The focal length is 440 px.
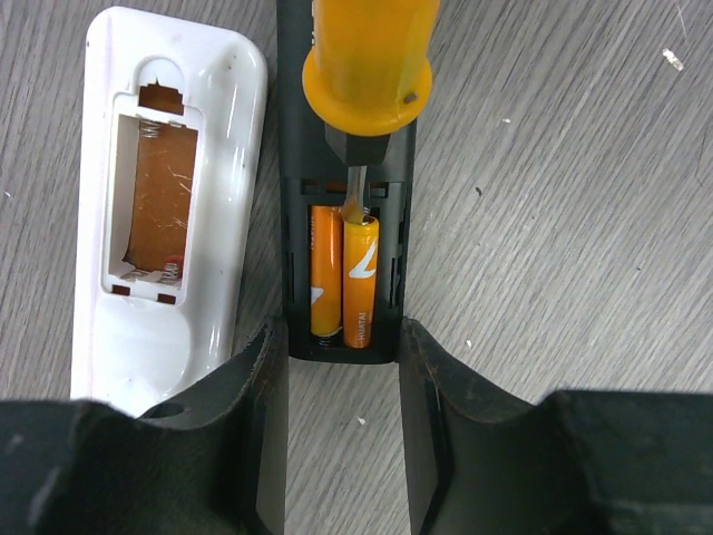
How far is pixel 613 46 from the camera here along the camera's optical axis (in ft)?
0.437

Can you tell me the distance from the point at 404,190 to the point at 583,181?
0.203 feet

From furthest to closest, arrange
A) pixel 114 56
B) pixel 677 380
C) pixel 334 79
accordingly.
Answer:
pixel 677 380 > pixel 114 56 > pixel 334 79

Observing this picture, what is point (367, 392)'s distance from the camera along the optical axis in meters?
0.160

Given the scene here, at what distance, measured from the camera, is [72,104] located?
134 millimetres

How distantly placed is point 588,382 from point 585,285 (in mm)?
38

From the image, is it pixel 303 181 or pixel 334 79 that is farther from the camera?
pixel 303 181

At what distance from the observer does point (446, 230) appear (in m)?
0.146

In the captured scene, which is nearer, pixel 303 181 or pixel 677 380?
pixel 303 181

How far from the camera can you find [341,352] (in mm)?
140

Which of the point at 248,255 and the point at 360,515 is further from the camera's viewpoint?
the point at 360,515

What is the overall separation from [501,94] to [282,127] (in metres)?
0.069

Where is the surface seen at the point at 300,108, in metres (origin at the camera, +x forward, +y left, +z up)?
(0.122, 0.016, 0.045)

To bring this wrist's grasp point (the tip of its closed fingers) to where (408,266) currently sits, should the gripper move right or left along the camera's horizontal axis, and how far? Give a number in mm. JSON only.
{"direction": "right", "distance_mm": 21}

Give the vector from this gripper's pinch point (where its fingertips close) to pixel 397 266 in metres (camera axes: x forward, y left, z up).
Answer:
(-0.013, -0.016, 0.019)

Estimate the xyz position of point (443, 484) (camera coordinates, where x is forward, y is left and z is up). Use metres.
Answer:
(0.072, -0.014, -0.036)

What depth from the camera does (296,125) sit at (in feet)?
0.403

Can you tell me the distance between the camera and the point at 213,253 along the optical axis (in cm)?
12.9

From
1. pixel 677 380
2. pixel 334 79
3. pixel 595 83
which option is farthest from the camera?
pixel 677 380

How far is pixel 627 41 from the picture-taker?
133 mm

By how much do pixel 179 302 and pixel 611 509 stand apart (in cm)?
12.1

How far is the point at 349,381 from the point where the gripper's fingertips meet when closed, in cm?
2.4

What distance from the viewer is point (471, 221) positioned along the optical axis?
146mm

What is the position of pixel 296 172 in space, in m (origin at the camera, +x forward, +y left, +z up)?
(0.127, 0.018, 0.028)

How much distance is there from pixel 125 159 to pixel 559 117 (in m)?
0.132

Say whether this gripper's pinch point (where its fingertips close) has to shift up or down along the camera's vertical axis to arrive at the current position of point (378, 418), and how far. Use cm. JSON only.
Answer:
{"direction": "down", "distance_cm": 3.7}
